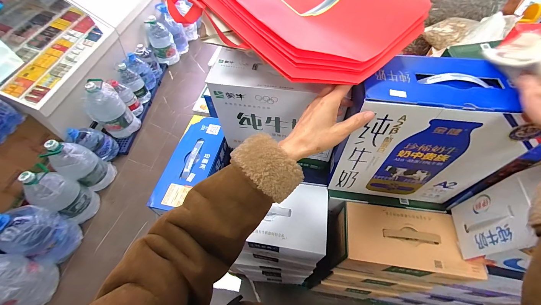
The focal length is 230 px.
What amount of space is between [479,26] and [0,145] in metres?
2.124

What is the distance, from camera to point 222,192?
0.309m

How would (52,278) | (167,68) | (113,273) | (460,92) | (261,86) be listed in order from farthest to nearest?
1. (167,68)
2. (52,278)
3. (261,86)
4. (460,92)
5. (113,273)

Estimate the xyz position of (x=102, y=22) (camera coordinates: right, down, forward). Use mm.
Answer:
(-1184, -914, 1618)

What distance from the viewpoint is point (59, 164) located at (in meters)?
1.344

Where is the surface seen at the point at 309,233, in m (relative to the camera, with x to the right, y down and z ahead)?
(0.089, 0.182, 0.519)

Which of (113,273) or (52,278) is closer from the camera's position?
(113,273)

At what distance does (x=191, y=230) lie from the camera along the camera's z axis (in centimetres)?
30.2

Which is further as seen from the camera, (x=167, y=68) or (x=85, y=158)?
(x=167, y=68)

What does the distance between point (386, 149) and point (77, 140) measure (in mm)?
1807

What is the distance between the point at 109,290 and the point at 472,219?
0.616 m

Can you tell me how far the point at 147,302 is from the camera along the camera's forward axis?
0.241 meters

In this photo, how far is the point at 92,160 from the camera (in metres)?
1.379

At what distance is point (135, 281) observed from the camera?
25.7 centimetres

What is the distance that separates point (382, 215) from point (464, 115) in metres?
0.289

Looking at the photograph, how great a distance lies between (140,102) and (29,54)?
2.156 feet

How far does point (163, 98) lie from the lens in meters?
2.057

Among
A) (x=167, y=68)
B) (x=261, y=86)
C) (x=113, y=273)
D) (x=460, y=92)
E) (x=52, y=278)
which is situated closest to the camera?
(x=113, y=273)

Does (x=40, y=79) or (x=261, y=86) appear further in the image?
(x=40, y=79)

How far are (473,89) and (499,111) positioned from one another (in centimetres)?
4.3

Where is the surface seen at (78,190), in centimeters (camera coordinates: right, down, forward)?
(-111.0, 21.8, 132.9)

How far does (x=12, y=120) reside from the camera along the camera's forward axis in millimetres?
1208

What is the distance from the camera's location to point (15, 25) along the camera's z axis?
1.351 m
